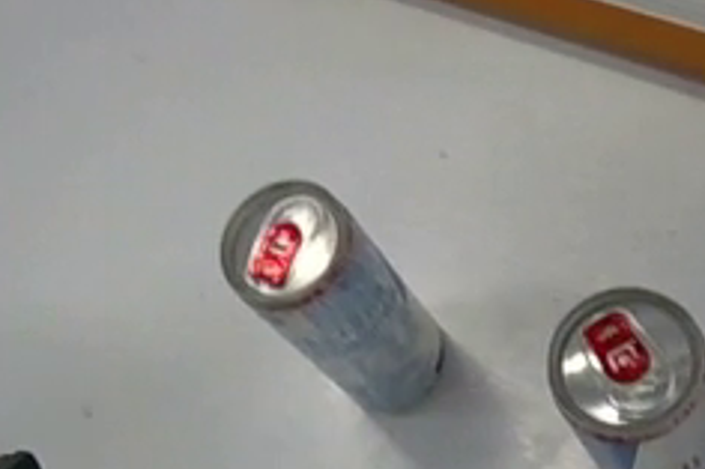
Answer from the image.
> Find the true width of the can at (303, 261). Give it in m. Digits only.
0.048
